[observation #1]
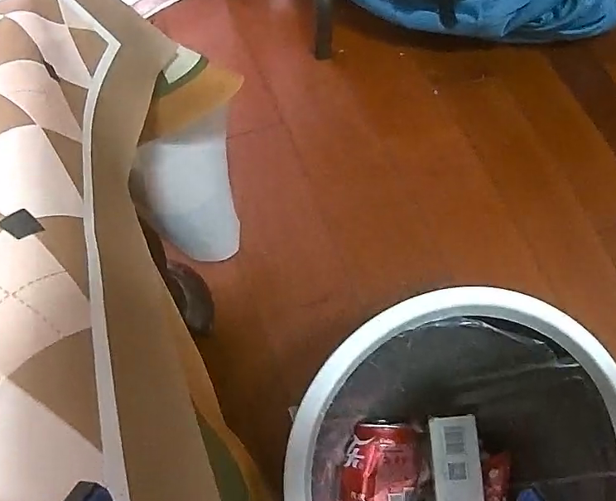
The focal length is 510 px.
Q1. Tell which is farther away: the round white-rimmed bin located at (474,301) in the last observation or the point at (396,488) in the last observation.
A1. point at (396,488) in the last observation

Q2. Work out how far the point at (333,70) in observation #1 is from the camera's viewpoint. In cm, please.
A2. 77.2

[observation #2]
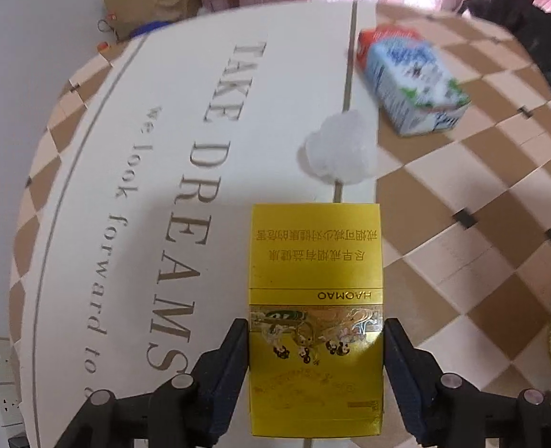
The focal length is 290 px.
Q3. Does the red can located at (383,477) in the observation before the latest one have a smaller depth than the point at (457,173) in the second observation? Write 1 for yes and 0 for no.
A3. 0

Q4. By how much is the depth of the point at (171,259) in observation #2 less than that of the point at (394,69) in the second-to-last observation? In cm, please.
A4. 60.1

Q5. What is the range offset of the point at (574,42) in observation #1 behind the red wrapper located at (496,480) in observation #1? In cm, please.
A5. 38.0

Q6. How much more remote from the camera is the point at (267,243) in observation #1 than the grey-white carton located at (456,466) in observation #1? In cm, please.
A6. 22.0

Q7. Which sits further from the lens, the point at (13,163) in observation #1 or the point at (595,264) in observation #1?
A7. point at (595,264) in observation #1

